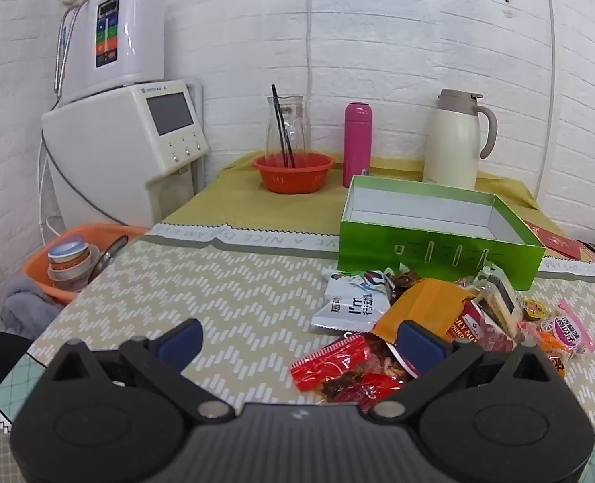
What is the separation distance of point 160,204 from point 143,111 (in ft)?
0.79

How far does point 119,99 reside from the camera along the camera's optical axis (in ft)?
1.71

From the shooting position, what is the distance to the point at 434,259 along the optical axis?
13.37 inches

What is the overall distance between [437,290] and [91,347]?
0.36 meters

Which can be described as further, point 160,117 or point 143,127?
point 160,117

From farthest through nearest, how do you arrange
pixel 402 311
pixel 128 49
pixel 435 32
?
pixel 435 32 → pixel 128 49 → pixel 402 311

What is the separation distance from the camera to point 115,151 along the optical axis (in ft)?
1.91

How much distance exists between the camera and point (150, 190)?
628 millimetres

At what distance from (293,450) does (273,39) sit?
807 millimetres

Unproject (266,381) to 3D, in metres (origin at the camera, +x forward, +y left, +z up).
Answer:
(0.234, 0.027, -0.119)

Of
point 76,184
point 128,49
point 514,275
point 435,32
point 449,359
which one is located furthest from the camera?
point 76,184

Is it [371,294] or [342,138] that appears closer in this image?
[371,294]

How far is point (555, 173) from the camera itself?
2.013 feet

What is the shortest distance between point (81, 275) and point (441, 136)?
868 mm

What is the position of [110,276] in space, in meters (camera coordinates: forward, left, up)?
(0.366, 0.268, -0.049)

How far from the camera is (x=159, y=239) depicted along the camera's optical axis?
45.8 cm

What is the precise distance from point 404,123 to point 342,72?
0.654ft

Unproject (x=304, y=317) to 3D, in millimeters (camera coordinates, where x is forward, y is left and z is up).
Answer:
(306, -7, -79)

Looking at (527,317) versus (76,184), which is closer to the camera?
(527,317)

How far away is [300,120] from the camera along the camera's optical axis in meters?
0.62

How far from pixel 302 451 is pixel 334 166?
0.76m

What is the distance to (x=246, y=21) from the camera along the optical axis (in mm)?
615

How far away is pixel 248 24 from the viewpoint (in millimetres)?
618
